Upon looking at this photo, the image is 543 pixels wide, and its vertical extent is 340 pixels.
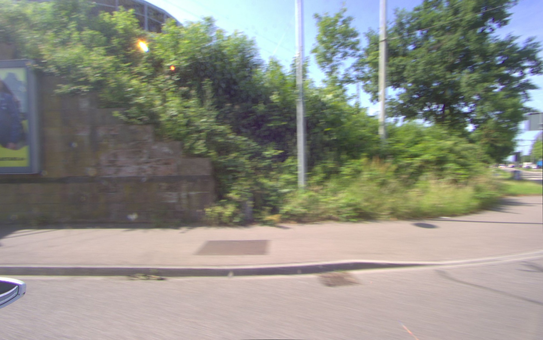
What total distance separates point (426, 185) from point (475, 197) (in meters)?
1.68

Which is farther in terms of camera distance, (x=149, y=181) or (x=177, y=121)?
(x=177, y=121)

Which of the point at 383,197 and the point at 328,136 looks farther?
the point at 328,136

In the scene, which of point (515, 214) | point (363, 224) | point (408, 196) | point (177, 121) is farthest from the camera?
point (515, 214)

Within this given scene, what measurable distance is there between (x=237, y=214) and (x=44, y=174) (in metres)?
5.37

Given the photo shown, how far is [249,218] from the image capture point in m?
7.25

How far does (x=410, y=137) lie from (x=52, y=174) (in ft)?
43.5

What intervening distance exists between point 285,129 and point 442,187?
552 cm

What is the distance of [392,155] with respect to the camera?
10931mm

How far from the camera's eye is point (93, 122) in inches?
291

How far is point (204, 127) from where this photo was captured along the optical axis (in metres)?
7.63

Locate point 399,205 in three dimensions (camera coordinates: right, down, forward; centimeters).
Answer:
(355, 81, 770)

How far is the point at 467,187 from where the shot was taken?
994 centimetres

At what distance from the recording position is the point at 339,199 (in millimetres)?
7530

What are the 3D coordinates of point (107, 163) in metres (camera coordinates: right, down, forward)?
(-4.40, -0.29, 7.40)

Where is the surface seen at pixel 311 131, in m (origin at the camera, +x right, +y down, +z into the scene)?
(1.57, -1.66, 11.09)

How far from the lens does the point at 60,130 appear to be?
745 centimetres

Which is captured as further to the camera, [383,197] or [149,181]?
[383,197]

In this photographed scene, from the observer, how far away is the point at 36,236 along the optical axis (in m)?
6.02

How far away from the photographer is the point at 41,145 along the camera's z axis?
7.37m

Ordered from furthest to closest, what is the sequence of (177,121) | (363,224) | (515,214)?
1. (515,214)
2. (177,121)
3. (363,224)

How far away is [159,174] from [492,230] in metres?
8.40

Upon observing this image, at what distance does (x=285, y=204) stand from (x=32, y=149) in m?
6.72
